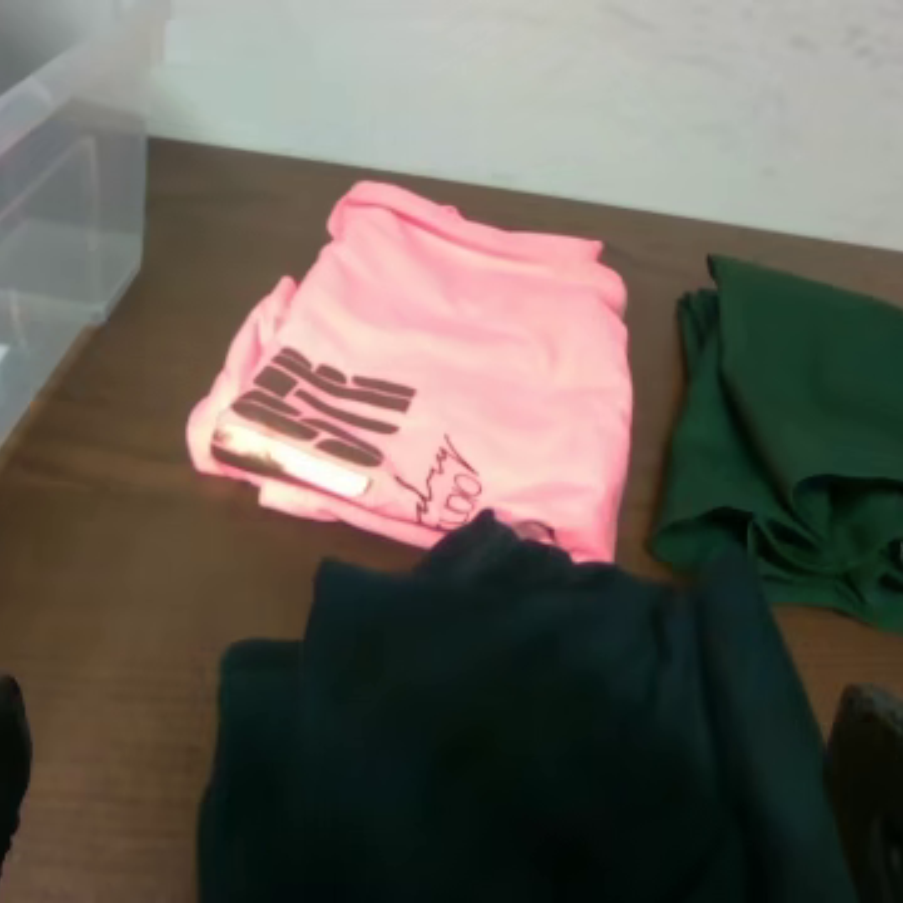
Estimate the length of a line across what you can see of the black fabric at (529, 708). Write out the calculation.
Real size ≈ 17.6 cm
Edges: (221, 708), (808, 708)
Apparent size = 808 - 221 = 587 px
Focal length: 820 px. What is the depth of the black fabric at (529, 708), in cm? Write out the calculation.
Depth = focal length × real size / apparent size = 820 × 17.6 / 587 = 24.6 cm
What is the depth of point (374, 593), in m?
0.27
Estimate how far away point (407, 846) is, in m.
0.21
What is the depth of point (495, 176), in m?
0.60
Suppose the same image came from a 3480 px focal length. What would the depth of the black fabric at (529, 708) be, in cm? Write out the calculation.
Depth = focal length × real size / apparent size = 3480 × 17.6 / 587 = 104.3 cm
